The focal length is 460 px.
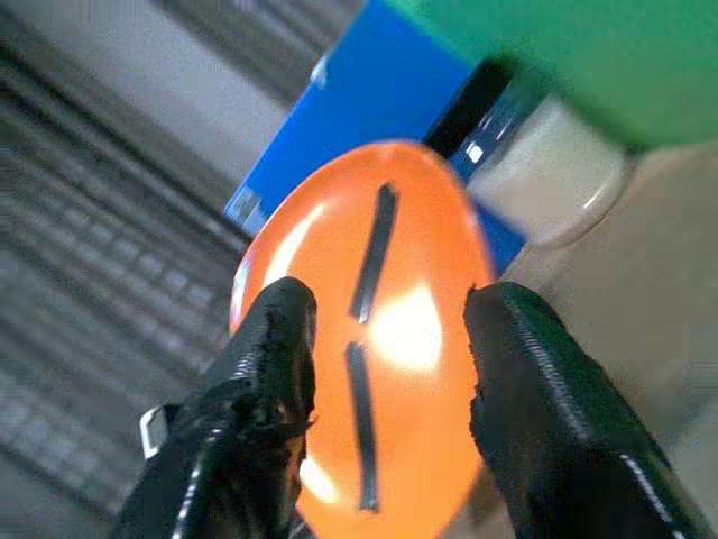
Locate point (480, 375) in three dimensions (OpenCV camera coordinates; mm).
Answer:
(24, 22, 89)

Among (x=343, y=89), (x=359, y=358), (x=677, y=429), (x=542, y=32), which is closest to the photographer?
(x=677, y=429)

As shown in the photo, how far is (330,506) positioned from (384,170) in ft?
0.616

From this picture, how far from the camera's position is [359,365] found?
0.256 metres

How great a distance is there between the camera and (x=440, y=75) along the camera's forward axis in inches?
18.66

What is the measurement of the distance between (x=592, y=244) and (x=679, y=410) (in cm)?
19.5

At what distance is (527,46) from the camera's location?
37.3 cm

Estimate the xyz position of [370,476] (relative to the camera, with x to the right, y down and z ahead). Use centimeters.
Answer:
(0.6, 10.6, 22.8)

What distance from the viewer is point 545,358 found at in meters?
0.070

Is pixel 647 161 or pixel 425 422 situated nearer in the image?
pixel 425 422

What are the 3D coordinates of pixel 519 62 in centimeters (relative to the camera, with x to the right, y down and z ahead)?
(14.4, -18.0, 40.2)

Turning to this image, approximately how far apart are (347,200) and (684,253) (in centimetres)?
20.9

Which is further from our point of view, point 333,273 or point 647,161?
point 647,161

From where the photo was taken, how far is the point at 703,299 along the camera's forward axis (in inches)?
9.33

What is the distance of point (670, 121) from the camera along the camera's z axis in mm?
329

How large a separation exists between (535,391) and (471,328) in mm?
30

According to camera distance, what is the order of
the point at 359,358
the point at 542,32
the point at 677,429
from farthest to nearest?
the point at 542,32 > the point at 359,358 > the point at 677,429

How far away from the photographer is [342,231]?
0.297 metres

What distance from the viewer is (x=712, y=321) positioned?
224mm

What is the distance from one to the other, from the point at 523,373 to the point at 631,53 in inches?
12.40

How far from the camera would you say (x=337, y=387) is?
0.865 ft

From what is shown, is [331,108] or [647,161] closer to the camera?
[647,161]

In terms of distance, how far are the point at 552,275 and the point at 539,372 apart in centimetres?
36.6
